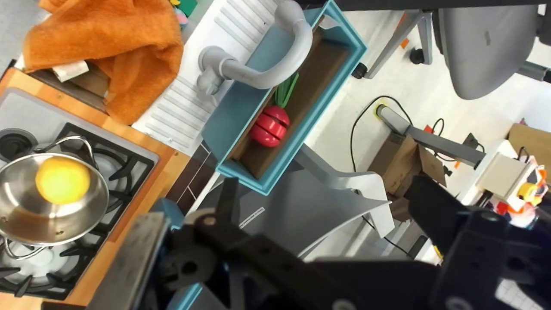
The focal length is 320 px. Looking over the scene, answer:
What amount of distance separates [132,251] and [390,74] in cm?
153.3

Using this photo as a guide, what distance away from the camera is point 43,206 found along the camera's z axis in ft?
1.40

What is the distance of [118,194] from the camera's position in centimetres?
50.0

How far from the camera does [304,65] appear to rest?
0.47m

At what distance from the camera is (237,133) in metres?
0.41

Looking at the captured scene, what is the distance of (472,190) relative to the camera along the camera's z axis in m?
1.06

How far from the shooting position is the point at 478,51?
37.50 inches

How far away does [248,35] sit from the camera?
0.53 meters

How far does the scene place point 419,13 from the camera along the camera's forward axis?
1.22m

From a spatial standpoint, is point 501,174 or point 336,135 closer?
point 501,174

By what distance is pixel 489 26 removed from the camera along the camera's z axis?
0.93m

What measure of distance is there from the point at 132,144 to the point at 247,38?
0.836ft

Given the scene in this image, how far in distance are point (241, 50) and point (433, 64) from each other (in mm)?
1359

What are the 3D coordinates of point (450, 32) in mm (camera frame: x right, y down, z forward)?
(500, -352, 903)

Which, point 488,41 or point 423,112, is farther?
point 423,112

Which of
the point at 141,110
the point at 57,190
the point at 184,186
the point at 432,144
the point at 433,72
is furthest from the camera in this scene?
the point at 433,72

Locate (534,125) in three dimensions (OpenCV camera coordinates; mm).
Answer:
(1856, -211, 2262)

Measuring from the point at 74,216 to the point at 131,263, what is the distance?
0.43 meters

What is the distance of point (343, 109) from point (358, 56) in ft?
3.25

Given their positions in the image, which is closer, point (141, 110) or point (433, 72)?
point (141, 110)

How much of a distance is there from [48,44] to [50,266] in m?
0.33

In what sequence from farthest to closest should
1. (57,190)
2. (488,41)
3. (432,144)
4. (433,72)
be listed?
(433,72)
(432,144)
(488,41)
(57,190)

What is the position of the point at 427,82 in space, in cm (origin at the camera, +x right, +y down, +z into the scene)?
(76.8, -36.3, 159.0)
